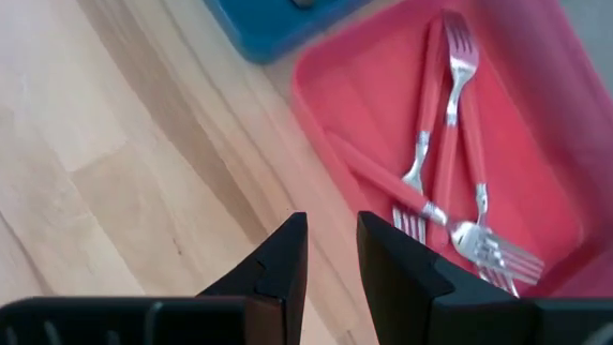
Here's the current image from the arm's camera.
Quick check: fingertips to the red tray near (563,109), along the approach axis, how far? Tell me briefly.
16.9 cm in the pointing direction.

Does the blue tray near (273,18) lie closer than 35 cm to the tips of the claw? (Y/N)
Y

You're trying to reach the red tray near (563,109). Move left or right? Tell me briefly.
Right!

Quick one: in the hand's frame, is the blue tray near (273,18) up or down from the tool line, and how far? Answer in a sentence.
You'd move 6.7 cm up.

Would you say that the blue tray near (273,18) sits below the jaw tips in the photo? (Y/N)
N.

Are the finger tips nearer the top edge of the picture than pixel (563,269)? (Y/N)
Y.

